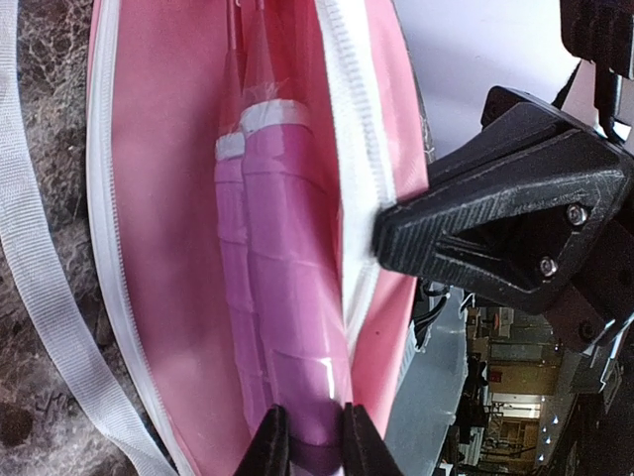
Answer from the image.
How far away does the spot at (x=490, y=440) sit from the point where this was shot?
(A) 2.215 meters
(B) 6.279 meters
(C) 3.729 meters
C
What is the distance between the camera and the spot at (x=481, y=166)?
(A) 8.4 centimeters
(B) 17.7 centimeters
A
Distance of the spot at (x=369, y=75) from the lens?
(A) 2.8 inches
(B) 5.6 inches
A
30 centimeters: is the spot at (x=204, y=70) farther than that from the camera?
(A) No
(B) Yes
A
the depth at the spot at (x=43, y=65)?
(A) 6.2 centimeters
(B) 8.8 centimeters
B
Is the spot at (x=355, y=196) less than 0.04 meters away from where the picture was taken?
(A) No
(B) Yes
A
